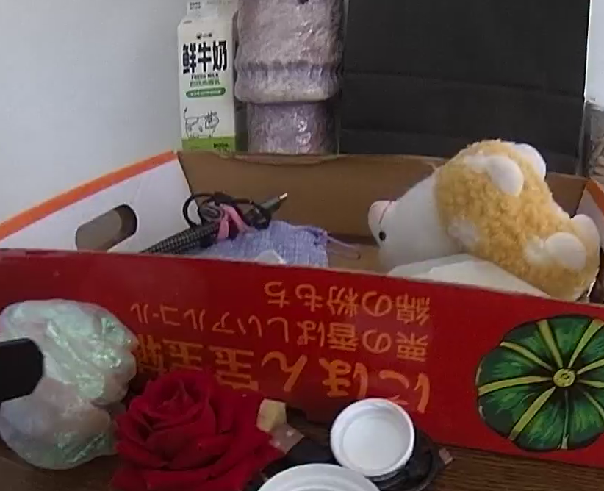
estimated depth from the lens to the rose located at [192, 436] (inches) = 6.7
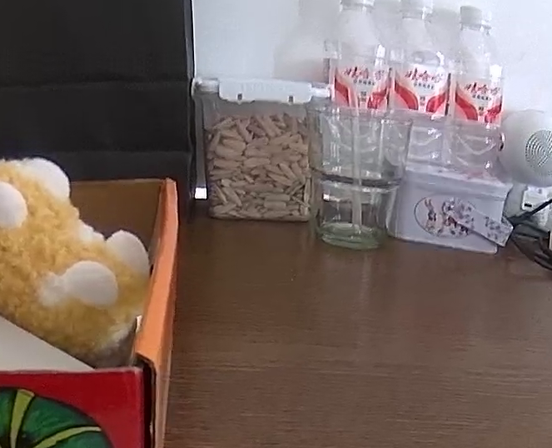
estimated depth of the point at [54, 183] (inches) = 10.2
